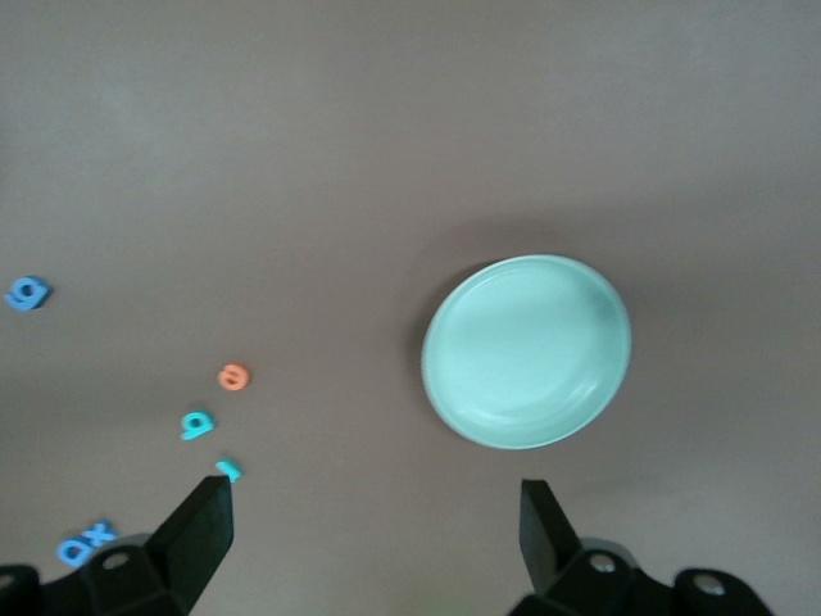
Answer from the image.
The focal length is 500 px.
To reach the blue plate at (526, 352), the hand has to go right.
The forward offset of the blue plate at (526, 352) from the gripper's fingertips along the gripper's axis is three hundred twenty-seven millimetres.
